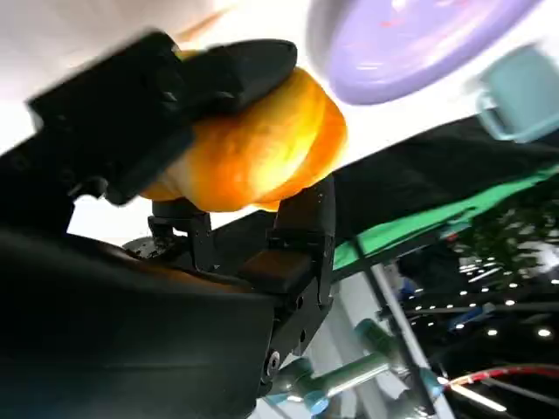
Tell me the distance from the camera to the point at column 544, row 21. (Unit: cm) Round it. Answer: Close to 36 cm.
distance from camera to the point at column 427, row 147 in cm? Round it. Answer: Looks like 84 cm.
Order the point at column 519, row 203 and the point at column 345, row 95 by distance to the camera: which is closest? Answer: The point at column 345, row 95.
